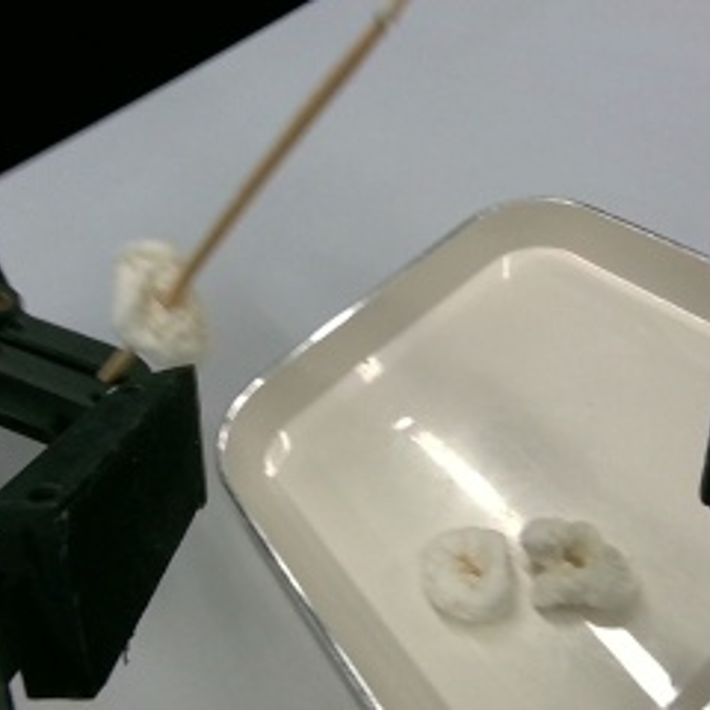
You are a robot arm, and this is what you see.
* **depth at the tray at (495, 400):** 0.200 meters
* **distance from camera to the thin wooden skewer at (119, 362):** 0.160 meters
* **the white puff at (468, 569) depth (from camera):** 0.158 meters
